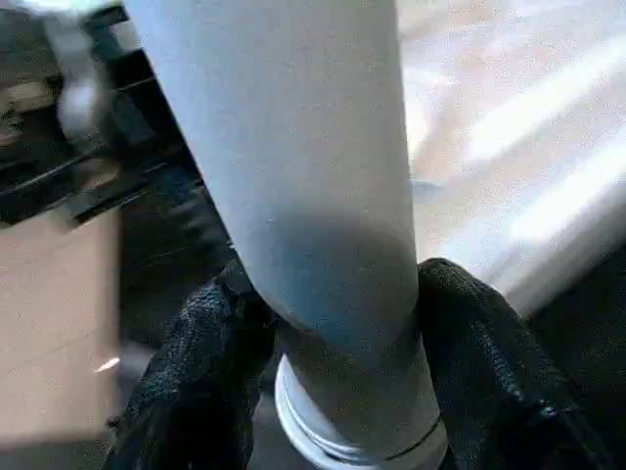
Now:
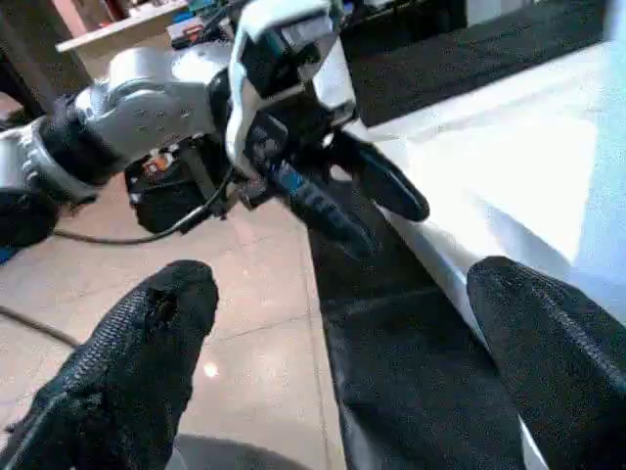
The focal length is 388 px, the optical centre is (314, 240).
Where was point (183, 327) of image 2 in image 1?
on the gripper
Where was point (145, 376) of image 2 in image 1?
on the gripper
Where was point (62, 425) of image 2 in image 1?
on the gripper
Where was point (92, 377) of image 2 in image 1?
on the gripper
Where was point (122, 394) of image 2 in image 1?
on the gripper
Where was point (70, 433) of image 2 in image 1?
on the gripper
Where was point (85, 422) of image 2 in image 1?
on the gripper
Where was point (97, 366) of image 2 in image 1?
on the gripper
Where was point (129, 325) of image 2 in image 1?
on the gripper
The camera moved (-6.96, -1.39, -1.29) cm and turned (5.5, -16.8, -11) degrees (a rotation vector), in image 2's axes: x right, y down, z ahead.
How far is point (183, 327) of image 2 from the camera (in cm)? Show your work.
Same point in image 1: it moves with the camera, so can't triangulate
Depth: about 7.8 cm
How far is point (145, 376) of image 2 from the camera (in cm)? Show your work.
Same point in image 1: it moves with the camera, so can't triangulate
Depth: about 6.7 cm
